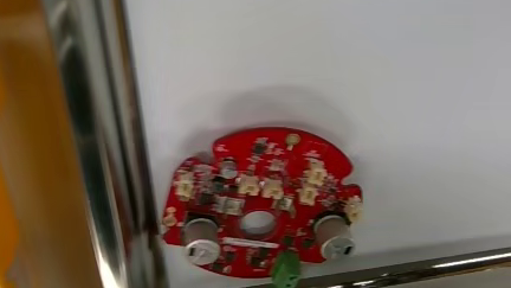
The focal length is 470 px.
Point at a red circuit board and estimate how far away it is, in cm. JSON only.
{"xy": [297, 181], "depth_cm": 20.9}
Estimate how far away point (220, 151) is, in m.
0.198
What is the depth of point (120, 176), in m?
0.194
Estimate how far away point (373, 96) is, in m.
0.213
